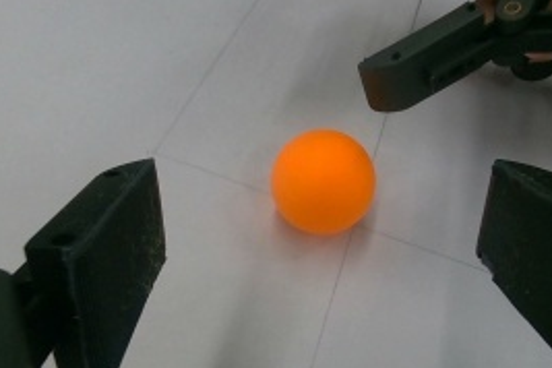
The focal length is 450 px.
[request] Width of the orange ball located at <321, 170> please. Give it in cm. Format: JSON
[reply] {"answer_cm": 3.8}
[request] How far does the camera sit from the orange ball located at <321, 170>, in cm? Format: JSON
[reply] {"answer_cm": 15.8}
